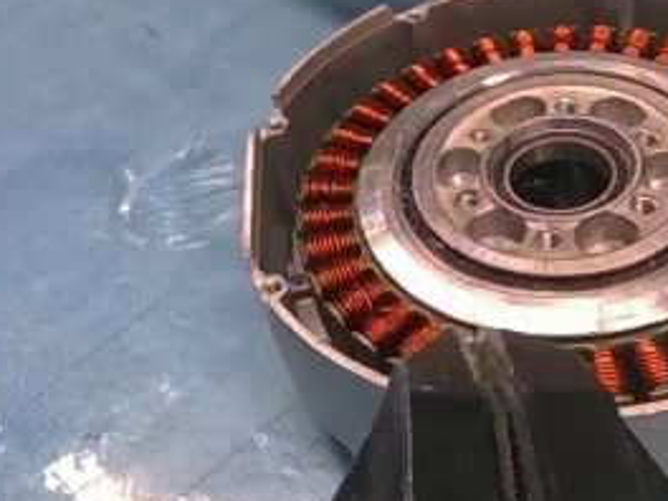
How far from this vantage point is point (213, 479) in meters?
0.155

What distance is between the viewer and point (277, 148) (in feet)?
0.525

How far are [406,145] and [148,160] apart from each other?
71 millimetres

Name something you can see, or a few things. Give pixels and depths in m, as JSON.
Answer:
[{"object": "motor housing", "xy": [575, 201], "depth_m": 0.152}]

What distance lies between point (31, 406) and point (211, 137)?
69 mm

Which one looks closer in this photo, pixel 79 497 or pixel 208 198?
pixel 79 497

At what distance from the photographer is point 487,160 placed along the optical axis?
0.498 feet

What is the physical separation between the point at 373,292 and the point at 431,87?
0.045 metres

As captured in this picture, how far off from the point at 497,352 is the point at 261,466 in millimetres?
75

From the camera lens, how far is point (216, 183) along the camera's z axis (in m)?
0.202

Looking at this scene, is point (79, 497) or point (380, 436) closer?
point (380, 436)

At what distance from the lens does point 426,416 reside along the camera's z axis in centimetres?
7.8

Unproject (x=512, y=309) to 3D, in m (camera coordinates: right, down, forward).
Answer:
(0.024, 0.008, 0.134)

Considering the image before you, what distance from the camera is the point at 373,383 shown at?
121 millimetres

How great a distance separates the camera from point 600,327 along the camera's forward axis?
12.9cm

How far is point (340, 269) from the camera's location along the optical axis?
0.146m

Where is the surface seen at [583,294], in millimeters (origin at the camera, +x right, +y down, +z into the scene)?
(33, 6, 133)

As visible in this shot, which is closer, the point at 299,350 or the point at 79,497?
the point at 299,350
